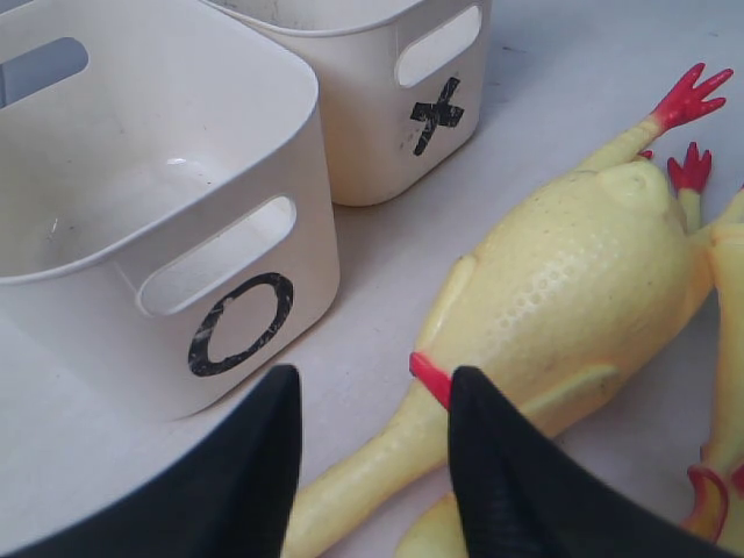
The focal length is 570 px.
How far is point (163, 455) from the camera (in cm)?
30.9
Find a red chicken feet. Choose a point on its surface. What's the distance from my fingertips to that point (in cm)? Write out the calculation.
Where the fingertips would meet: at (378, 406), depth ≈ 12.0 cm
Red chicken feet: at (682, 105), depth ≈ 29.8 cm
Forward = object depth − fingertip depth = 29.8 − 12.0 = 17.8 cm
Right of the fingertips ≈ 16.0 cm
Down from the fingertips ≈ -10.8 cm
Distance = √(forward² + right² + down²) = √(17.8² + 16.0² + (-10.8)²) = 26.3 cm
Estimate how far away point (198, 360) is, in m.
0.285
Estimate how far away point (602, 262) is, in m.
0.213
